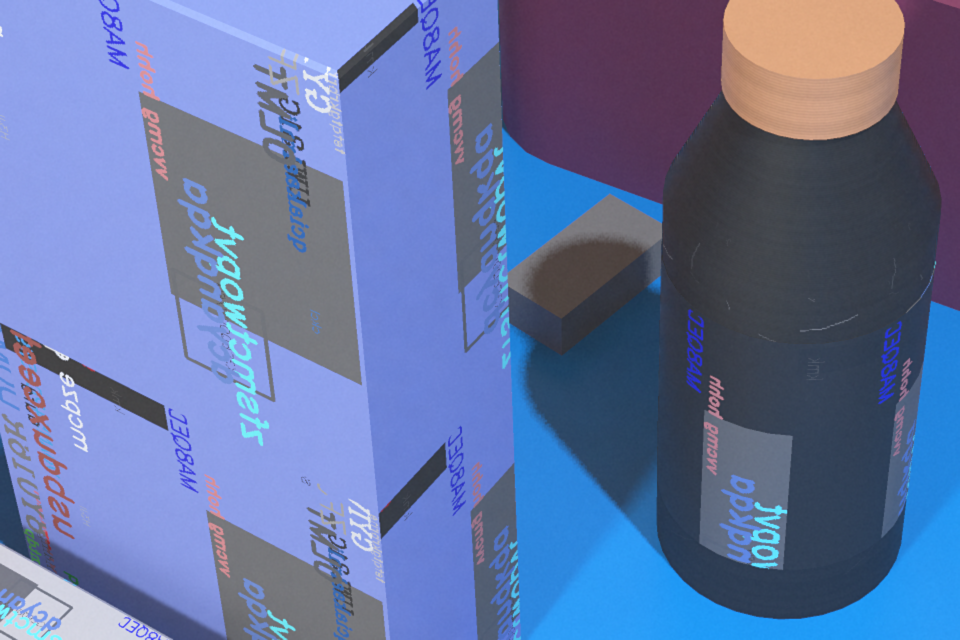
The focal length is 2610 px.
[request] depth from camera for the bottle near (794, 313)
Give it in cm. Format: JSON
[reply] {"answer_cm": 45.0}
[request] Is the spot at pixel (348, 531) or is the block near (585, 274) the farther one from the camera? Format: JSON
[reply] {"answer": "block near (585, 274)"}
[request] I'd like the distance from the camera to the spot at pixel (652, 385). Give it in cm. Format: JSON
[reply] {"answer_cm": 55.4}
